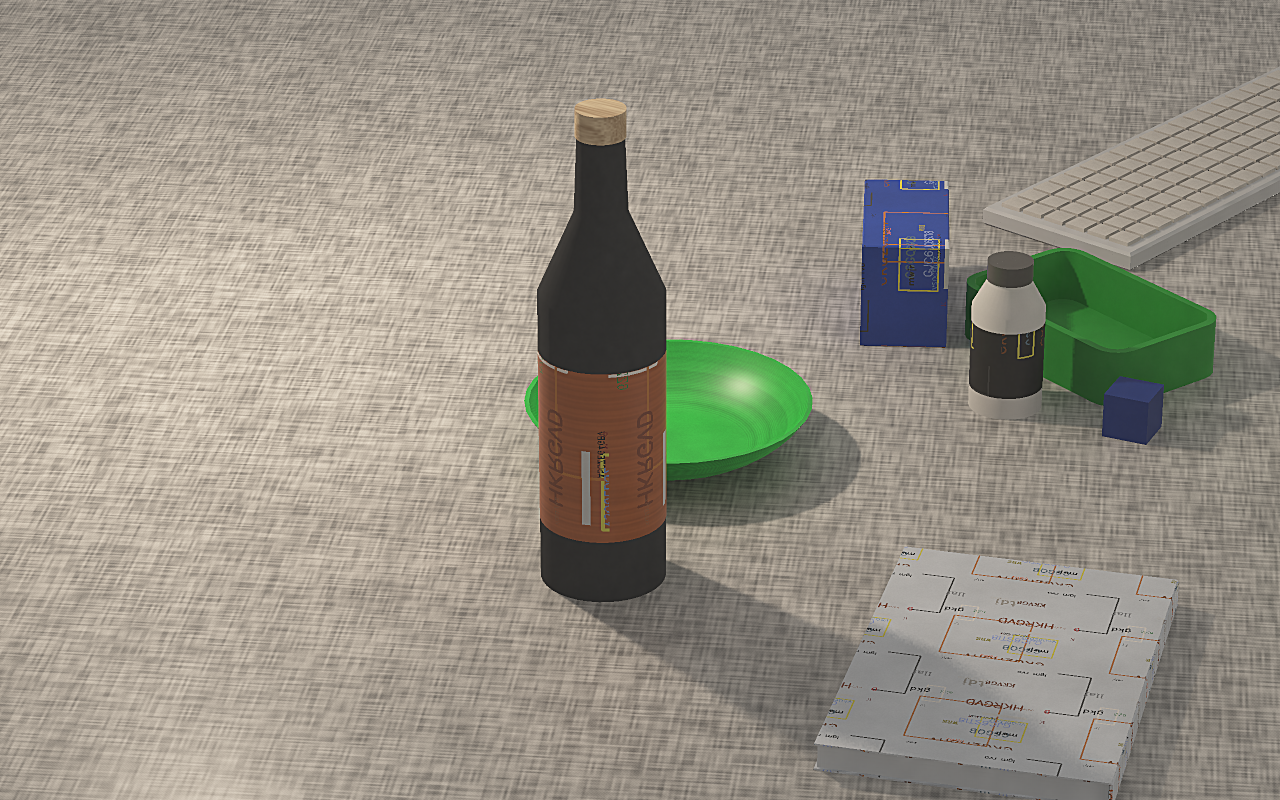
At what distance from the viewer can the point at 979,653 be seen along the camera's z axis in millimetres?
2325

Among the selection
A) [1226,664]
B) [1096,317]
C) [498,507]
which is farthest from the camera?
[1096,317]

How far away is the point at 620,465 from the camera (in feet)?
7.807

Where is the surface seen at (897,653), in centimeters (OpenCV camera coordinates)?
(14.8, 14.6, 232.5)

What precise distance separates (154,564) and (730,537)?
1.156ft

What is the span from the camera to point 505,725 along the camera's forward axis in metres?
2.285

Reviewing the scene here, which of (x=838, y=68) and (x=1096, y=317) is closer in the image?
(x=1096, y=317)

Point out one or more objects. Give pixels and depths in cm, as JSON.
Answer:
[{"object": "bottle", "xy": [602, 384], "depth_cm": 235.5}]

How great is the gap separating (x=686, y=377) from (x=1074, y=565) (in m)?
0.331

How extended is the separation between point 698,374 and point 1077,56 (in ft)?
2.331

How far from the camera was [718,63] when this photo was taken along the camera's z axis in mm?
3233

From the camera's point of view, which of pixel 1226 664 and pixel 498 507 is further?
pixel 498 507

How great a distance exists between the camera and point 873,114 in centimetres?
313.2

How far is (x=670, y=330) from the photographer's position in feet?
9.087

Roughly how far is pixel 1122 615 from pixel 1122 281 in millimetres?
447

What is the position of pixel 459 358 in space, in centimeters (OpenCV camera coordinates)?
(-12.2, -2.8, 272.9)

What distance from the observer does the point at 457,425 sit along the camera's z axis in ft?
8.648

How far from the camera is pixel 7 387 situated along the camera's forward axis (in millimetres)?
2689
